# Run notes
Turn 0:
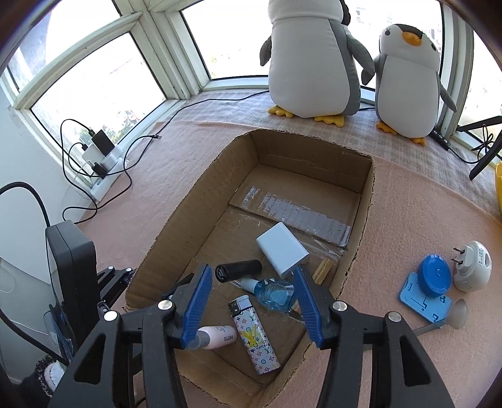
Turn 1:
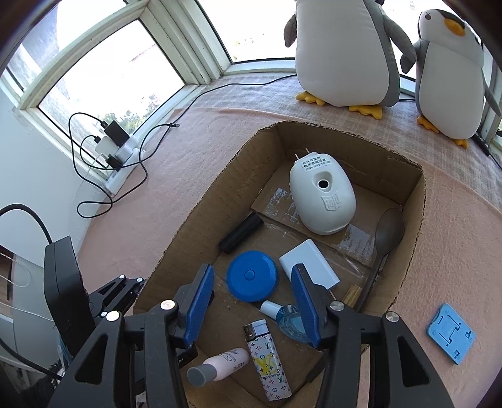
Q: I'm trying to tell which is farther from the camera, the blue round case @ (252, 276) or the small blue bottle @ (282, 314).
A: blue round case
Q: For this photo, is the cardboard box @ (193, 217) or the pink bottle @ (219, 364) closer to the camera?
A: pink bottle
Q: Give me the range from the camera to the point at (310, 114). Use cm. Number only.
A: 26.9
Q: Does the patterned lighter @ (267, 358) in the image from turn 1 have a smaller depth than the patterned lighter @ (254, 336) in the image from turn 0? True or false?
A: True.
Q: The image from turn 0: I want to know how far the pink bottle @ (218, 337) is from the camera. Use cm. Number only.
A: 13.4
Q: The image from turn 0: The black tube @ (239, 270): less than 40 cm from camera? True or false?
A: True.
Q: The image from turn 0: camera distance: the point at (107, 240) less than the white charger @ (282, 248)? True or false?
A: False.
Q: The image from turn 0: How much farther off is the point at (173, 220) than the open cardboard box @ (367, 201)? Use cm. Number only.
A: 4.1
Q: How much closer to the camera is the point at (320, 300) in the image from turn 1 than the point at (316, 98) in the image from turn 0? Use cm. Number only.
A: 19.5
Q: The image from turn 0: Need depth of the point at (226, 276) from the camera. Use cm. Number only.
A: 15.6
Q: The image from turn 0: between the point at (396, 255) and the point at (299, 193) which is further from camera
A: point at (299, 193)
